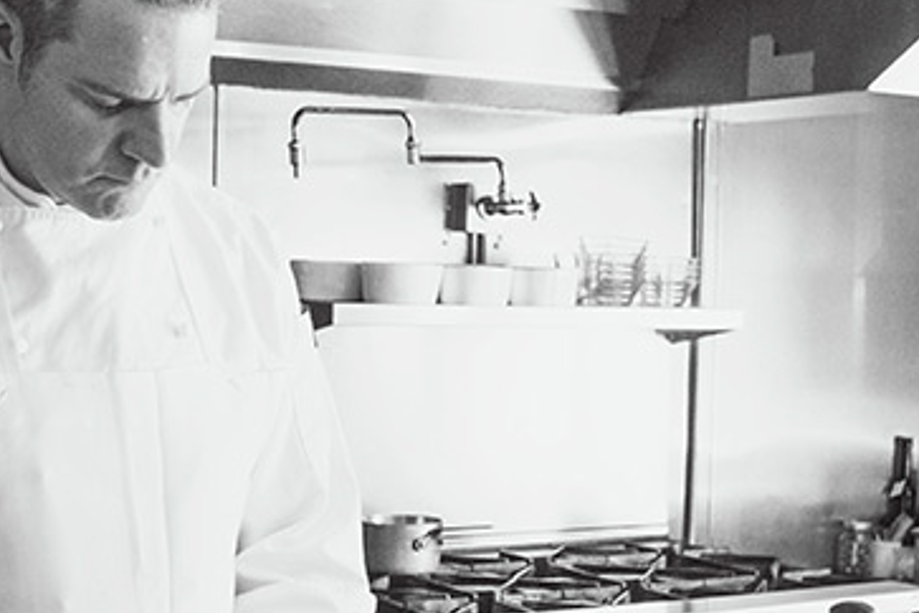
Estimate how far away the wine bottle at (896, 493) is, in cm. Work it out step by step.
Edge pixels: (912, 438), (892, 538)
Actual size ≈ 28.5 cm
Size in the image = √((912 - 892)² + (538 - 438)²) = 102 px
Focal length ≈ 1860 px
Distance from the camera = focal length · actual size / size in the image = 1860 · 28.5 / 102 = 519.7 cm
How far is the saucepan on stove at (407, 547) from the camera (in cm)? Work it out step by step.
Edge pixels: (362, 546), (442, 546)
Actual size ≈ 17.3 cm
Size in the image = 442 - 362 = 80 px
Distance from the camera = focal length · actual size / size in the image = 1860 · 17.3 / 80 = 402.2 cm
